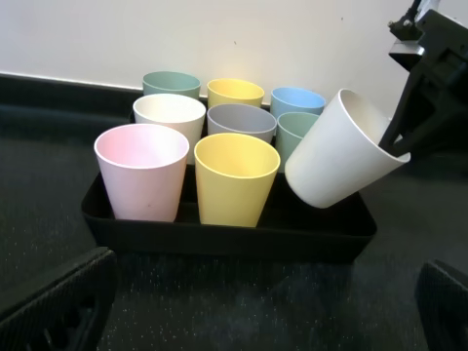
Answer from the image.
If this photo were rotated 90 degrees counterclockwise, would the yellow cup at pixel (236, 177) be above or below the pink cup at pixel (141, 171)? above
Suppose the robot is aiming for the pink cup at pixel (141, 171) but is positioned above the yellow cup at pixel (236, 177) by mistake. To fix this, should it move left or right? left
